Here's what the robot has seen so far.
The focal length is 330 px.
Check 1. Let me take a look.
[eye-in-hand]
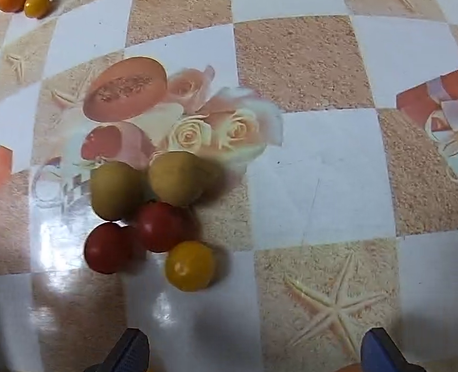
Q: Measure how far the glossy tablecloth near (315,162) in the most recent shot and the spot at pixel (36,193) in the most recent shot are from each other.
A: I'd say 15.9 cm.
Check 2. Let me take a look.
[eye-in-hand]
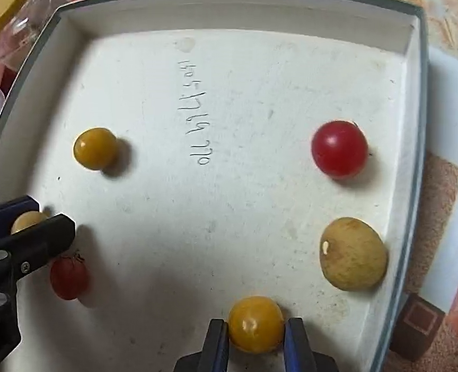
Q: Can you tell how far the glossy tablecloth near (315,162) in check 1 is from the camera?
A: Close to 14.8 cm.
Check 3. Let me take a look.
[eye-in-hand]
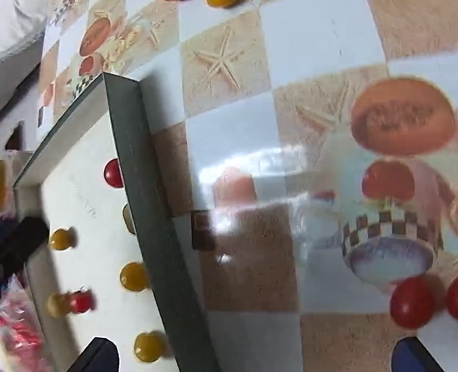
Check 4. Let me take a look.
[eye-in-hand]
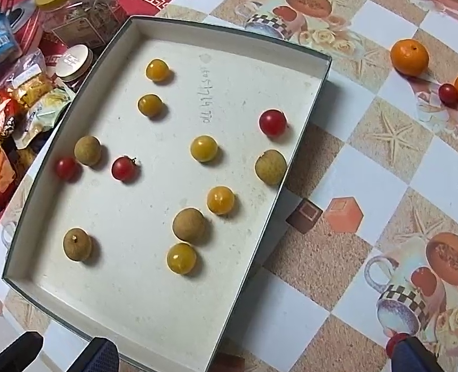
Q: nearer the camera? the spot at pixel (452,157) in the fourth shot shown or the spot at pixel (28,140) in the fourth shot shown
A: The spot at pixel (452,157) in the fourth shot shown is nearer.
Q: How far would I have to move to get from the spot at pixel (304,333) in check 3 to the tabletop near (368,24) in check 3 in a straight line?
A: 17.8 cm or so.
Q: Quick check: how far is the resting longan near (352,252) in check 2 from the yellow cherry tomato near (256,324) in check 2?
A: It comes to 4.2 cm.
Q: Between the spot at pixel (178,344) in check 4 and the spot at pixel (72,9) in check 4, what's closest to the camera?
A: That's the spot at pixel (178,344) in check 4.
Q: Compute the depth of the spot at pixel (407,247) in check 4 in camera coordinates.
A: Looks like 23.8 cm.
